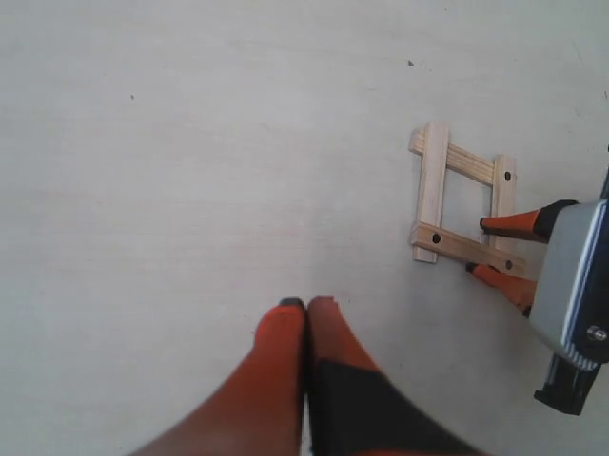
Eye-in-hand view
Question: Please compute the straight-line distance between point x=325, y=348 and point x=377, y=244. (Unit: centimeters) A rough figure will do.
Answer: 26

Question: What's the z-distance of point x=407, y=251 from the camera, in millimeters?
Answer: 358

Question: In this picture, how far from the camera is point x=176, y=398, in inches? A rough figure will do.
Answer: 10

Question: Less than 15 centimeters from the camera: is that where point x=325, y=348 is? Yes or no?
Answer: yes

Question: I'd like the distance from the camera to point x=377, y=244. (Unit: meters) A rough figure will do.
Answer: 0.35

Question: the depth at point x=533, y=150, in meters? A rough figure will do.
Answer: 0.44

